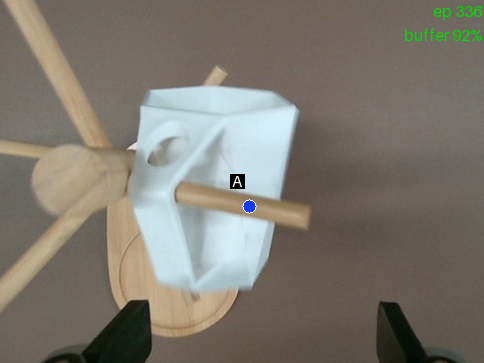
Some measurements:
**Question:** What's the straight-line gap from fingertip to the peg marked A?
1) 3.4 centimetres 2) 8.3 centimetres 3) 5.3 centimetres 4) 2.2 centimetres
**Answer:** 3) 5.3 centimetres

